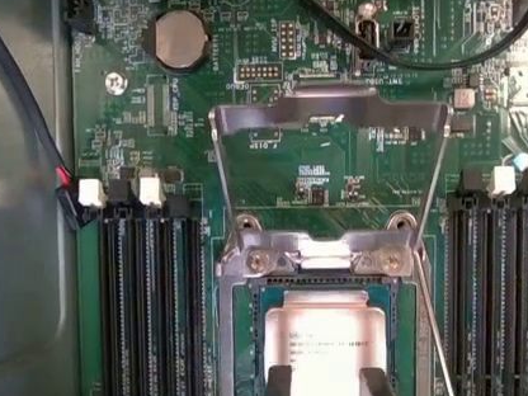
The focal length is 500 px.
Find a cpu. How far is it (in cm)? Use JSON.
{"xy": [320, 343], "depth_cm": 17.5}
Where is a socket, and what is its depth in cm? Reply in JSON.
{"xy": [240, 316], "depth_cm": 18.2}
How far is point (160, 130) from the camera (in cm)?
18.2
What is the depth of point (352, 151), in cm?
18.0
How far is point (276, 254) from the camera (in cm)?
17.6
